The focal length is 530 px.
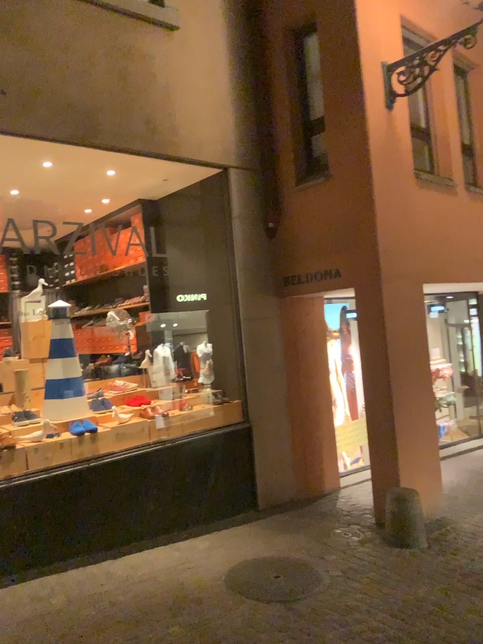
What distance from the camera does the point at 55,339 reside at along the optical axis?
4.58 meters

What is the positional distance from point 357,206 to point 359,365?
4.70 feet

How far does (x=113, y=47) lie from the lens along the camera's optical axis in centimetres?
450

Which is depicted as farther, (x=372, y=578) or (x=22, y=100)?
(x=22, y=100)

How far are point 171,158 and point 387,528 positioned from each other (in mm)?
3666

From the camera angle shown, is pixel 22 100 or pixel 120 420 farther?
pixel 120 420

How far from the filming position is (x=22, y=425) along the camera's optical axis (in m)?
4.20

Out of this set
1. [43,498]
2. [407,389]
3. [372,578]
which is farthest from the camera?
[407,389]

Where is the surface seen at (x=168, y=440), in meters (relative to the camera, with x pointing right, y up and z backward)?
(-0.63, -1.09, -4.67)

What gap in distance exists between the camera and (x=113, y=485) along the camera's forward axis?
4301 millimetres

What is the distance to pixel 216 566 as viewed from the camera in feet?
12.6

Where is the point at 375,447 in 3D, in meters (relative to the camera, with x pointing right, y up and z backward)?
(1.21, -1.19, -4.79)

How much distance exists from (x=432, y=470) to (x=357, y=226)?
2363 mm

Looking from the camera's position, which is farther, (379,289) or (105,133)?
(379,289)

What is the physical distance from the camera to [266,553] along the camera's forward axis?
4.07m

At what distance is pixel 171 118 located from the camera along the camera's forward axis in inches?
190

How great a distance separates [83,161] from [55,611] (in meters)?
3.36

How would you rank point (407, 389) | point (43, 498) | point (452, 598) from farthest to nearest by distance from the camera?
point (407, 389)
point (43, 498)
point (452, 598)

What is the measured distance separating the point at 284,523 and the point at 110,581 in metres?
1.71

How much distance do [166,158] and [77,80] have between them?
927mm

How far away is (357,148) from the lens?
4.88 m

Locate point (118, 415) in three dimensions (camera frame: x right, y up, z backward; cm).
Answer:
(-105, -86, -459)

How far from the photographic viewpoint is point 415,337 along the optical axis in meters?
4.78
